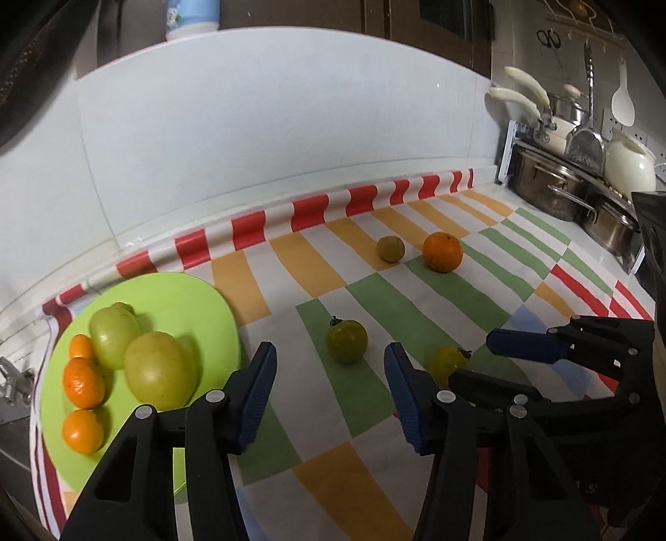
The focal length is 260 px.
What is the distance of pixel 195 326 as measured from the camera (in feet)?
0.588

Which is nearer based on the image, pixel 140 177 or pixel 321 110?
pixel 140 177

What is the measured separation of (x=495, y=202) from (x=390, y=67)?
28.9cm

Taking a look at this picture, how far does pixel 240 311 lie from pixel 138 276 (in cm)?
12.7

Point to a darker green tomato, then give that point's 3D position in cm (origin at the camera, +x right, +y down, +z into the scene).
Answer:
(346,340), at (1.1, 3.7, 16.0)

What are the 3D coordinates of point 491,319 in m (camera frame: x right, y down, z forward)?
(0.143, 0.033, 0.193)

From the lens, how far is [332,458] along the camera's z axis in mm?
120

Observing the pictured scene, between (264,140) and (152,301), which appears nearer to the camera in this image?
(152,301)

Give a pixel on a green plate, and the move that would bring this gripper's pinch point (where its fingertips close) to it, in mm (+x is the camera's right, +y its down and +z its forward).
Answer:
(196, 308), offset (-110, -14, 59)

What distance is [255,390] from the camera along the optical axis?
8.5 cm

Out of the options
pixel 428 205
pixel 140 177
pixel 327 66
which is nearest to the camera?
pixel 140 177

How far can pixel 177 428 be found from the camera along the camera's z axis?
0.062 meters

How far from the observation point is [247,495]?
10.0 centimetres

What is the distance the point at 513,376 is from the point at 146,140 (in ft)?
1.248

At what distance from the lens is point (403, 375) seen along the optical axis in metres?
0.091

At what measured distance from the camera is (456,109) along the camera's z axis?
0.328 meters

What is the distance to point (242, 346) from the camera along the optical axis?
0.180 m

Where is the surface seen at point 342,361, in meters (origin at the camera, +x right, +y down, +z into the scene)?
(0.008, 0.052, 0.165)

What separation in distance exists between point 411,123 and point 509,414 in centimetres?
38.0

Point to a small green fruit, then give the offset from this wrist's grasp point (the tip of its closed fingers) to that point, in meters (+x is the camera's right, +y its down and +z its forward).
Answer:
(390,249), offset (0.060, -0.068, 0.114)
